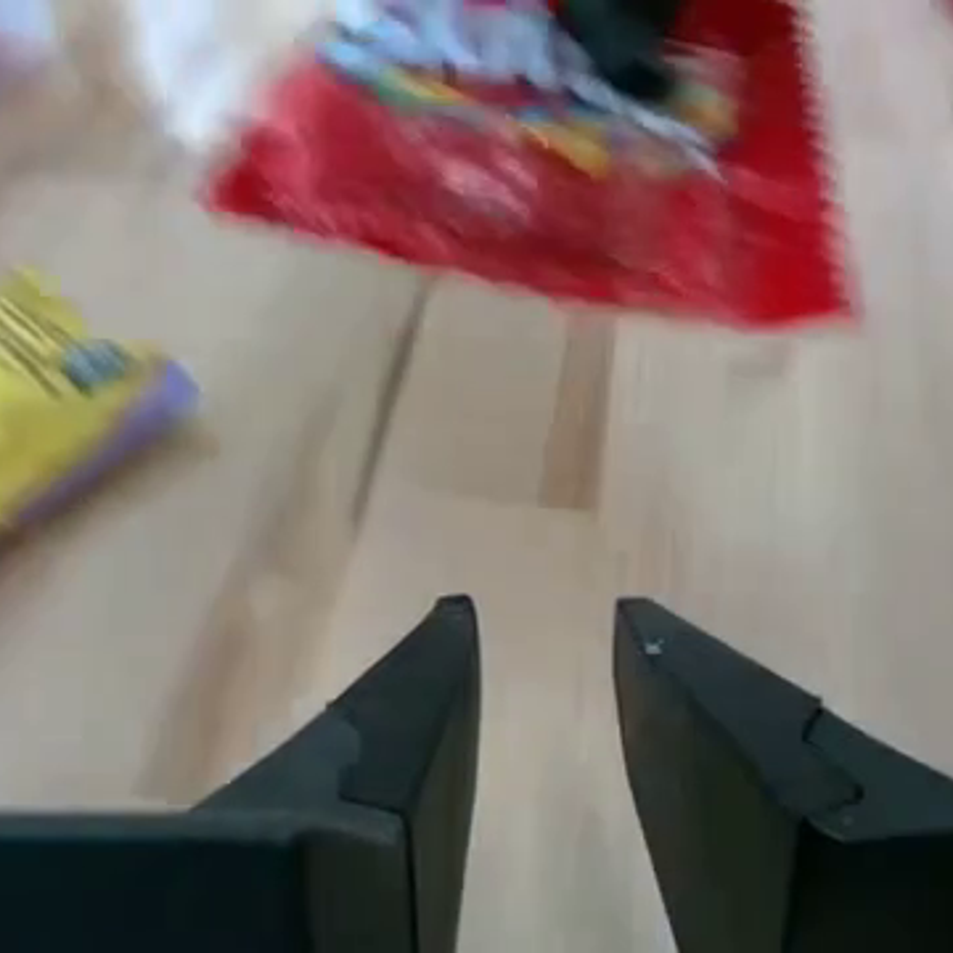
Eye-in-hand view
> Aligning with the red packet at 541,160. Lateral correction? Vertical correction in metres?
Left: 0.001 m and up: 0.057 m.
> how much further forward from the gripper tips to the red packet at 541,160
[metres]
0.019 m.
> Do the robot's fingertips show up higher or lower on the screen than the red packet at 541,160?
Lower.
